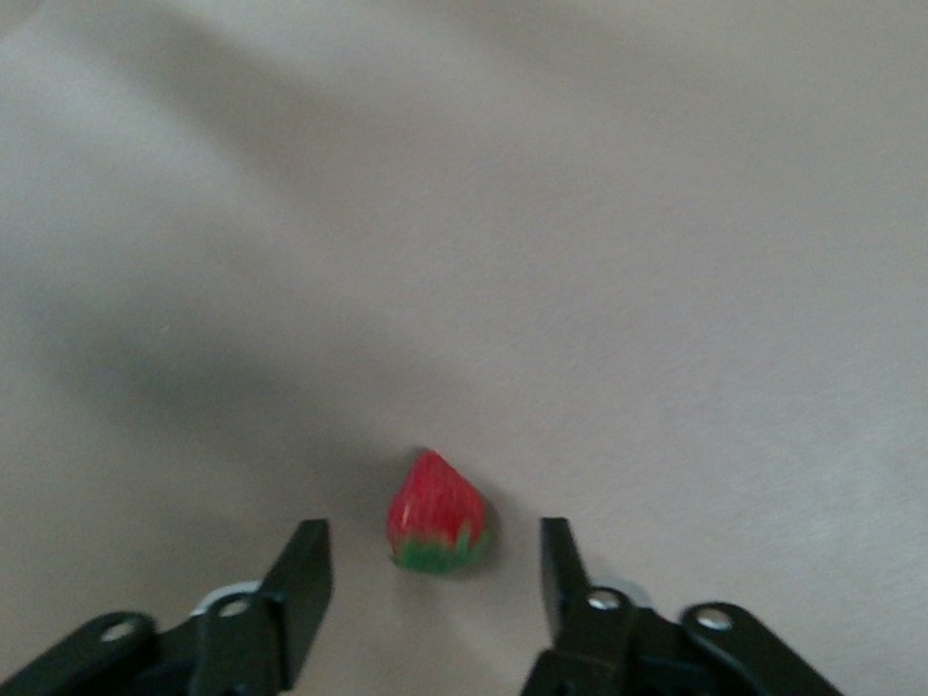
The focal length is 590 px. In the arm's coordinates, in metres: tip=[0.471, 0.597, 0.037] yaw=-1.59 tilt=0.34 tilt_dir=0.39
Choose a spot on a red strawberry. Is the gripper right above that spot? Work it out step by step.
Red strawberry: at (437, 527)
Going straight down, the gripper lands at: (451, 533)
Offset right in the picture ~ -0.005 m
Offset up in the picture ~ 0.002 m
Picture right, in the arm's axes = (cos(yaw), sin(yaw)) = (cos(-1.59), sin(-1.59)) = (-0.019, -1.000)
Picture up, in the arm's axes = (-sin(yaw), cos(yaw)) = (1.000, -0.019)
Move = offset right * picture right + offset up * picture up = -0.005 * (-0.019, -1.000) + 0.002 * (1.000, -0.019) = (0.002, 0.005) m
Goal = tip + move = (0.471, 0.597) + (0.002, 0.005) = (0.473, 0.602) m
Distance to move = sqrt(0.002**2 + 0.005**2) = 0.005 m
Lined up (within 0.02 m)? 0.005 < 0.02, so yes
